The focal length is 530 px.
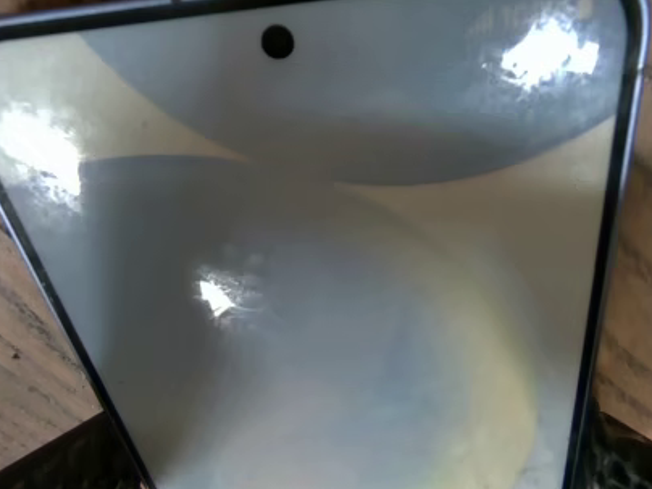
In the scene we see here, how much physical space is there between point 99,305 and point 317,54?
48 mm

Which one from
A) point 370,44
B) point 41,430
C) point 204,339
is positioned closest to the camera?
point 370,44

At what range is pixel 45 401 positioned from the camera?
0.317 ft

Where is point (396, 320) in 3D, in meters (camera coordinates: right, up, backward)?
(0.010, -0.011, -0.074)

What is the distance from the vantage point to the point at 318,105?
61mm

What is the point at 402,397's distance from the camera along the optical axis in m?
0.080

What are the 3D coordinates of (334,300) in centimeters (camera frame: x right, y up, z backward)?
(0.1, -0.8, -7.3)

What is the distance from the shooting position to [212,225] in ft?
0.229

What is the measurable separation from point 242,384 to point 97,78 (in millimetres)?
47

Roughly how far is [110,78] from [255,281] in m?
0.031

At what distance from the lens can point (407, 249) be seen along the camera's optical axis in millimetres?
68

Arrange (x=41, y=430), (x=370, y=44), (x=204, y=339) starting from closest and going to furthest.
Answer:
(x=370, y=44) → (x=204, y=339) → (x=41, y=430)

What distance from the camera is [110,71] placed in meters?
0.063

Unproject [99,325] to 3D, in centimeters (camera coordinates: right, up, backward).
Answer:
(-3.3, -1.2, -8.0)

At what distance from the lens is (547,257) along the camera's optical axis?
0.067 meters

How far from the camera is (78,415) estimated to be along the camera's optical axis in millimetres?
98

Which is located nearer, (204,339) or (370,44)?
(370,44)

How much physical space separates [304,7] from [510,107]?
26 millimetres

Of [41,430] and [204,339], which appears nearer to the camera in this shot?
[204,339]

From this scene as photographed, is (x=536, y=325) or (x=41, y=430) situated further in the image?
(x=41, y=430)

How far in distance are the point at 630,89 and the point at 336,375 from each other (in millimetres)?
54

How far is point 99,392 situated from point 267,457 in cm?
2.9

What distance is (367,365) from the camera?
0.078m
